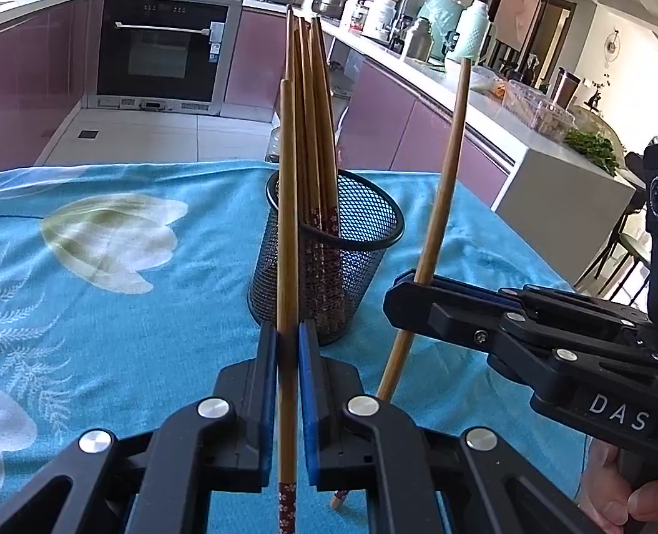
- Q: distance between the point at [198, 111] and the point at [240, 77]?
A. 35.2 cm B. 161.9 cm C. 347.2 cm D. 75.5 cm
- A
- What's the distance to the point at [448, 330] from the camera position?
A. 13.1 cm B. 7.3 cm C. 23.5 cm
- A
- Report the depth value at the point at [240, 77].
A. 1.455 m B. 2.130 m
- B
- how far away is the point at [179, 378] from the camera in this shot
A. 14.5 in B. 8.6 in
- B
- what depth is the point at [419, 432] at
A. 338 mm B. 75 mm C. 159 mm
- B
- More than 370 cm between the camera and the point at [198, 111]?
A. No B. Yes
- A
